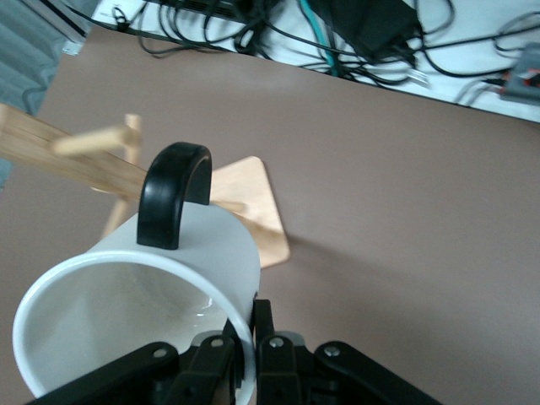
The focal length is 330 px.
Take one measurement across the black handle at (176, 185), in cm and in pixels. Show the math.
Real size ≈ 4.6 cm
Edges: (166, 248), (184, 142)
Size in the image = √((184 − 166)² + (248 − 142)²) = 108 px
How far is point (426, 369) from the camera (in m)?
0.391
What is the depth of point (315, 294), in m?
0.440
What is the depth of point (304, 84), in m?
0.505
